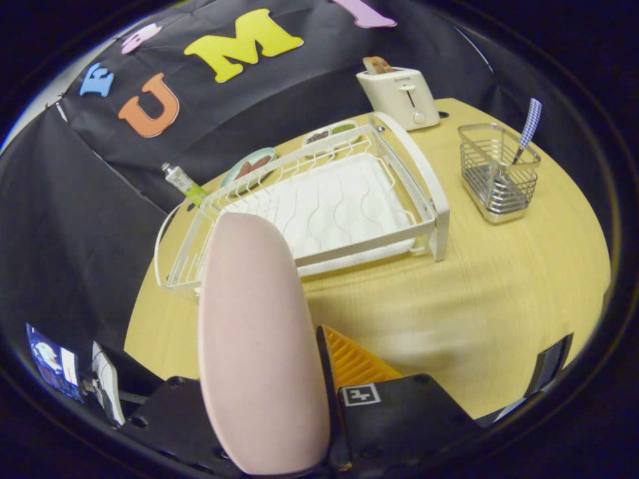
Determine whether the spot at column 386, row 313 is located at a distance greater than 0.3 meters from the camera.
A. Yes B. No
B. No
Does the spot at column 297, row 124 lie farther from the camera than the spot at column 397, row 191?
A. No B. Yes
B. Yes
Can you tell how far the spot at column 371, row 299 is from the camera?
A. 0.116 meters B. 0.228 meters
B. 0.228 meters
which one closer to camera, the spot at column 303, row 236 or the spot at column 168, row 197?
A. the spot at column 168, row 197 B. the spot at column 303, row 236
B. the spot at column 303, row 236
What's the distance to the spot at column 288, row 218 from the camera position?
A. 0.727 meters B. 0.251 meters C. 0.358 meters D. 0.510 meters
C. 0.358 meters
